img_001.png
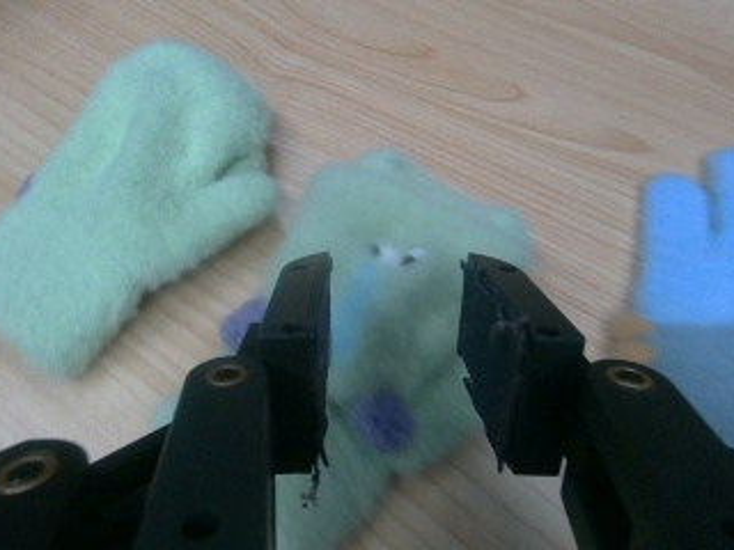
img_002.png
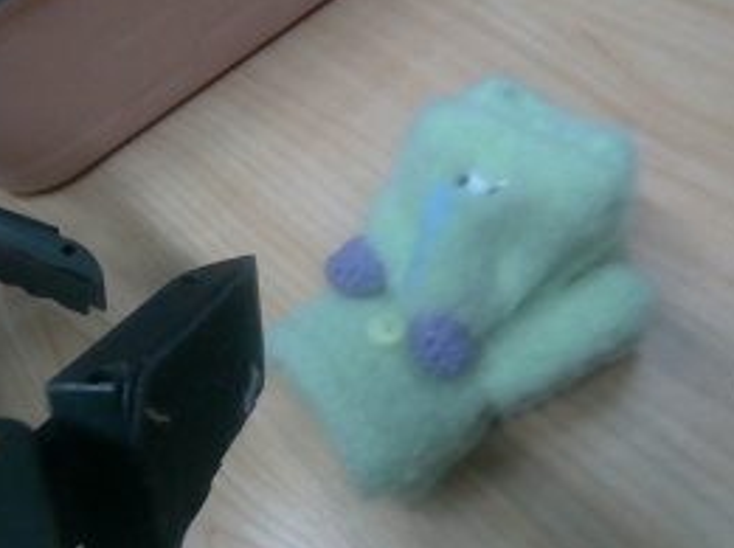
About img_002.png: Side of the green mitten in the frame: right.
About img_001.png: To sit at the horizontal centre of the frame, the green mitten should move right.
